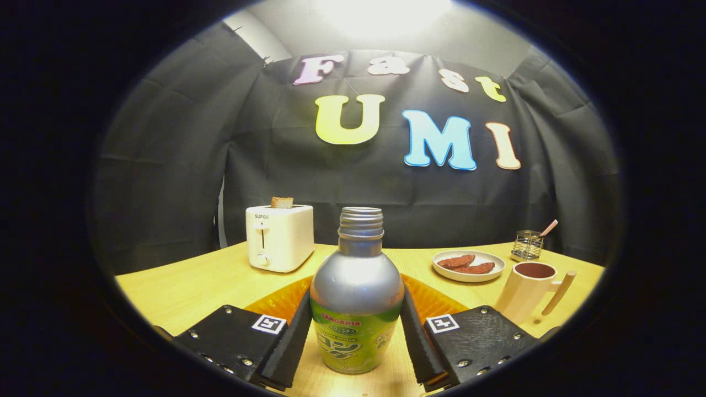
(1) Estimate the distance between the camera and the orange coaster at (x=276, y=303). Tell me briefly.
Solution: 8.9 centimetres or so.
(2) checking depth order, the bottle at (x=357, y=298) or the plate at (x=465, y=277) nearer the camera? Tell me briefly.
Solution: It looks like the bottle is nearer.
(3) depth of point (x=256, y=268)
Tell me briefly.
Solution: About 35.7 centimetres from the camera.
